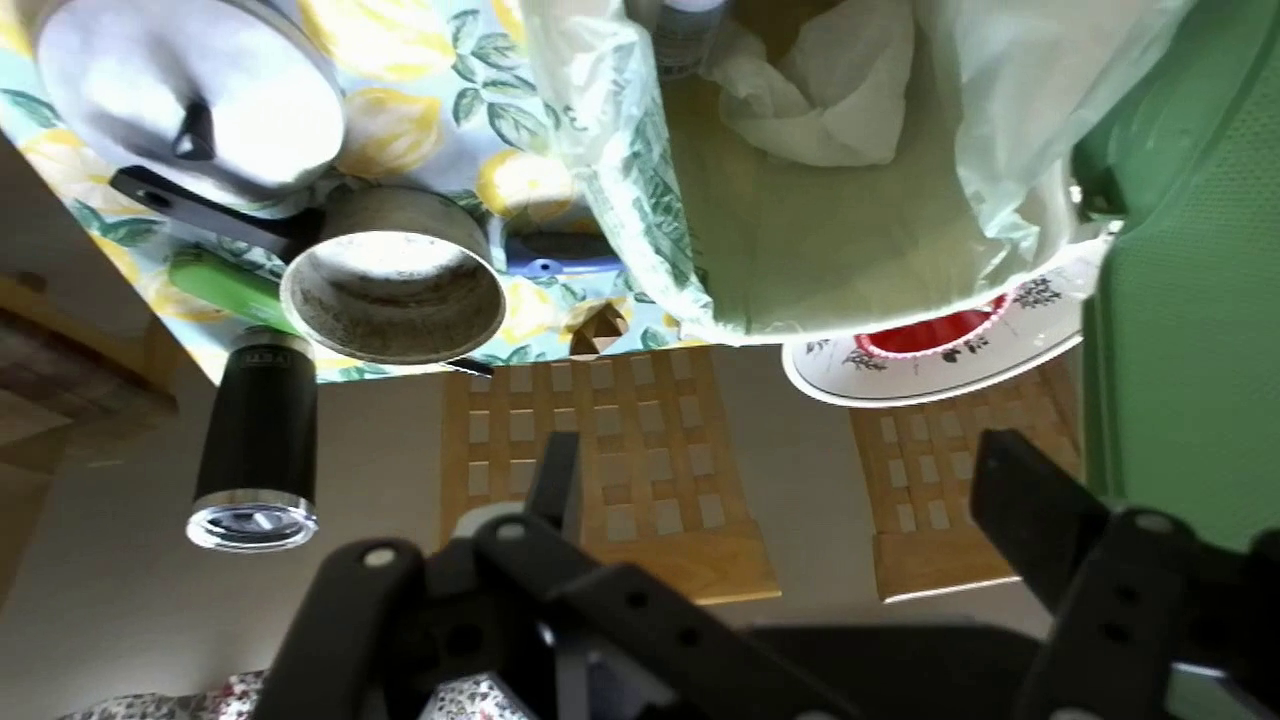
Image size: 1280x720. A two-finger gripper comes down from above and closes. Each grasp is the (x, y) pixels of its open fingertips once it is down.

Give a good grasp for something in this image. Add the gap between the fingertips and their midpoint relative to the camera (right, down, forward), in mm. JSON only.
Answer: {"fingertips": [[160, 105], [242, 133]], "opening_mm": 42, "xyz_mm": [-259, -144, 429]}

